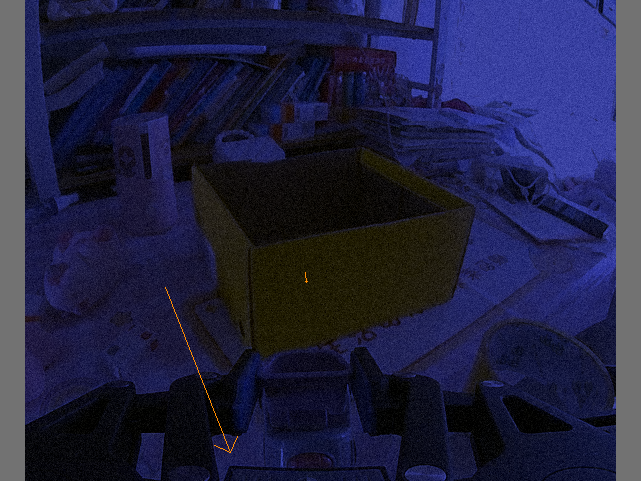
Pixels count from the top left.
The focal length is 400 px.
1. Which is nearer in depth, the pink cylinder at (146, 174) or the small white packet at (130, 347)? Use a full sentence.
Comparing how far the pink cylinder at (146, 174) and the small white packet at (130, 347) are from the camera, the nearer is the small white packet.
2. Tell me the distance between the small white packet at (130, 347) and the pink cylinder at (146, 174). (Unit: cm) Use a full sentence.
Taking depth into account, the small white packet at (130, 347) and the pink cylinder at (146, 174) are 26.5 cm apart.
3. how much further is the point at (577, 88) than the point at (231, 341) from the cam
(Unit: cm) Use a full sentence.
Relative to the point at (231, 341), the point at (577, 88) is further back by 180.8 cm.
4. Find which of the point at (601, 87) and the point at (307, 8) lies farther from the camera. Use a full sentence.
Checking the point at (601, 87) against the point at (307, 8), the farther from the camera turns out to be the point at (601, 87).
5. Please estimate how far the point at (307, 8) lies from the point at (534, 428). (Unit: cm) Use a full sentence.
The direct distance between the point at (307, 8) and the point at (534, 428) works out to 92.9 cm.
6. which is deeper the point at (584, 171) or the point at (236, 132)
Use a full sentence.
Seen from the camera, of the point at (584, 171) and the point at (236, 132) the further one is the point at (584, 171).
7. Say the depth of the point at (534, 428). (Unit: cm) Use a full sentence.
The estimated depth of the point at (534, 428) from the camera is 7.4 cm.
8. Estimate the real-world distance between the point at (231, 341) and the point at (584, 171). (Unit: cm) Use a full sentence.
The point at (231, 341) and the point at (584, 171) sit about 216.5 cm from each other.
